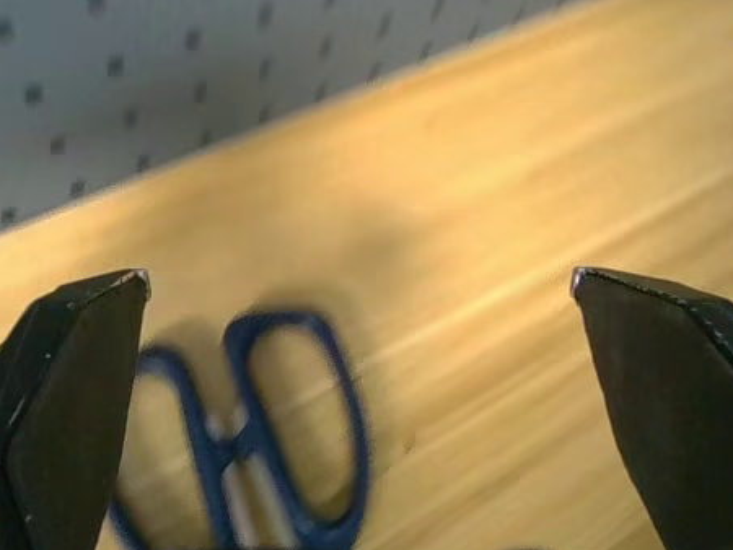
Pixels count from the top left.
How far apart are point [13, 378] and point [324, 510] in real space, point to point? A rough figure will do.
0.16 meters.

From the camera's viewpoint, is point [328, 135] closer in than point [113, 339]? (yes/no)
No.

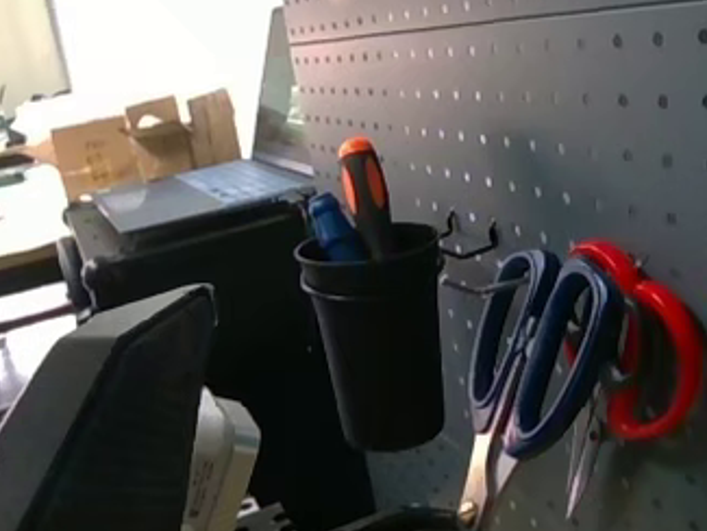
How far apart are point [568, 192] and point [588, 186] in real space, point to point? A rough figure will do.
0.02 meters.

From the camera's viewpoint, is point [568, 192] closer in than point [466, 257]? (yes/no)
Yes.

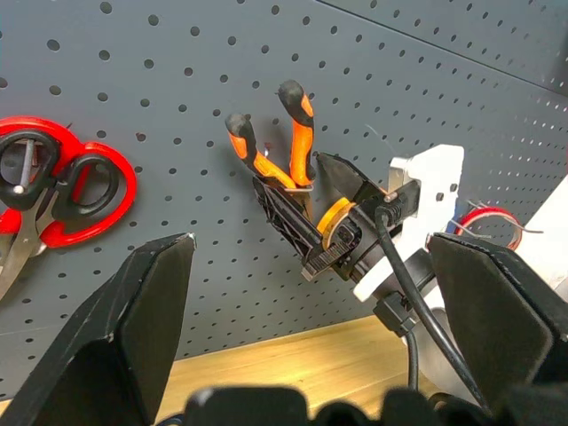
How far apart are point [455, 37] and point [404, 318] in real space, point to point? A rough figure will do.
0.27 meters.

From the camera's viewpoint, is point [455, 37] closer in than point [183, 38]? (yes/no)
No.

